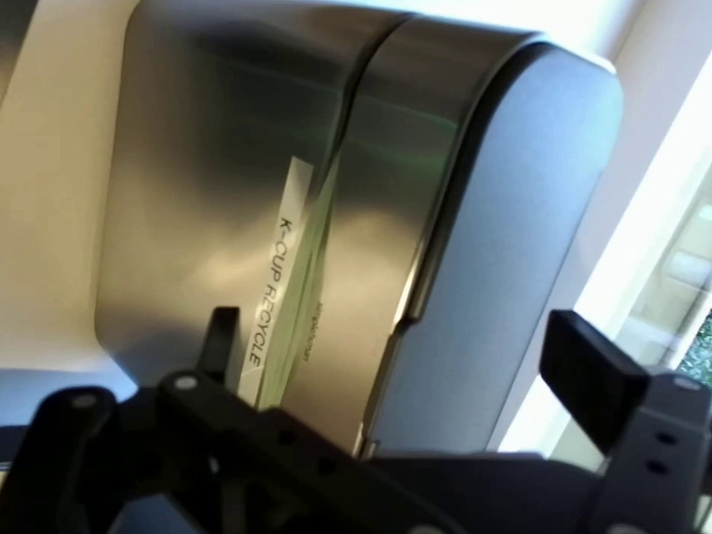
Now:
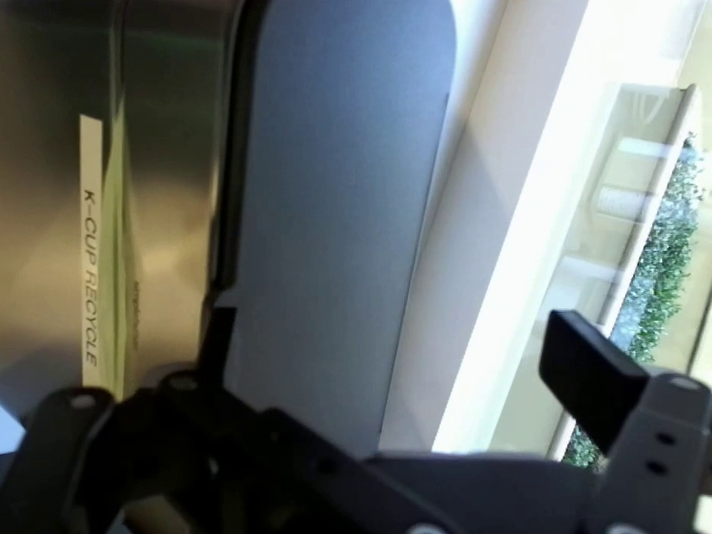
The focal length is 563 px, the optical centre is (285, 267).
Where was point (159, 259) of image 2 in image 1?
[348, 288]
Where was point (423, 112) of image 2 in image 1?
[580, 187]
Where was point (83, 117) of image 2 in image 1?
[295, 159]
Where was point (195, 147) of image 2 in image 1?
[409, 203]
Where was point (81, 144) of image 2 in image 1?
[287, 180]
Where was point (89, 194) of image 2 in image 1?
[286, 222]
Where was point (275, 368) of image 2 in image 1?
[426, 395]
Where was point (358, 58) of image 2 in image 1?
[547, 142]
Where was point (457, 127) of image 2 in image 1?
hidden
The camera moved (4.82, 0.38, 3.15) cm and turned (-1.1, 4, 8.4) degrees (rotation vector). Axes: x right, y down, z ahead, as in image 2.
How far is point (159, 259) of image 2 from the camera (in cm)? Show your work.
In image 1: (348, 288)
Lens distortion: small
Corrected for the turn = (348, 288) rotated by (1.1, -4, -8.4) degrees = (310, 271)
Shift in x = 310 − 159 = 151 px
Pixels from centre = 310 − 285 = 25 px
Depth = (focal length × move right − pixels from centre × move ahead) ÷ shift = (563 × 4.82 − 25 × 3.15) ÷ 151 = (2713.66 − 78.75) ÷ 151 = 2634.91 ÷ 151 = 17.4 cm
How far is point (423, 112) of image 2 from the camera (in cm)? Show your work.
In image 1: (580, 187)
Lens distortion: small
Corrected for the turn = (580, 187) rotated by (1.1, -4, -8.4) degrees = (518, 140)
Shift in x = 518 − 423 = 95 px
Pixels from centre = 518 − 285 = 233 px
Depth = (focal length × move right − pixels from centre × move ahead) ÷ shift = (563 × 4.82 − 233 × 3.15) ÷ 95 = (2713.66 − 733.95) ÷ 95 = 1979.71 ÷ 95 = 20.8 cm
